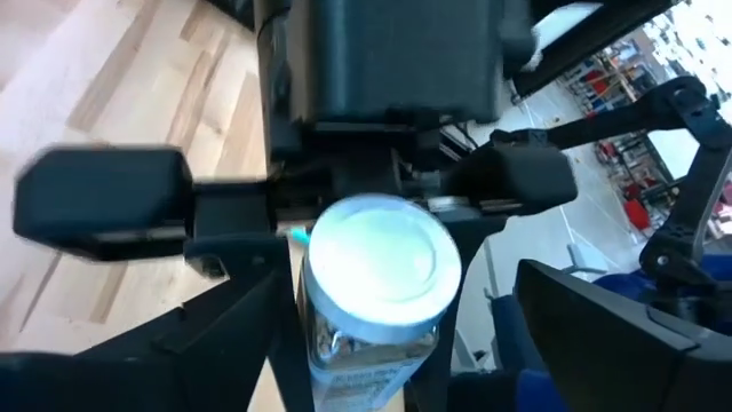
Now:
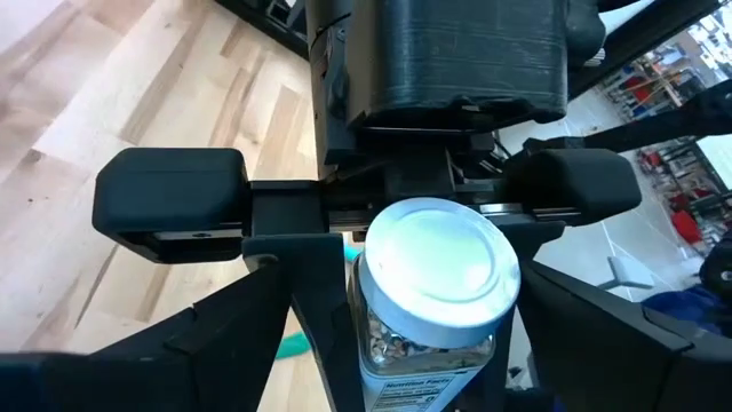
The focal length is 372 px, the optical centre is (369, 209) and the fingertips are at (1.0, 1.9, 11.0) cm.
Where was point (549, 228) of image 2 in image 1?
[490, 222]
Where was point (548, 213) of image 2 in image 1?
[494, 205]
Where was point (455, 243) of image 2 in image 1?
[398, 241]
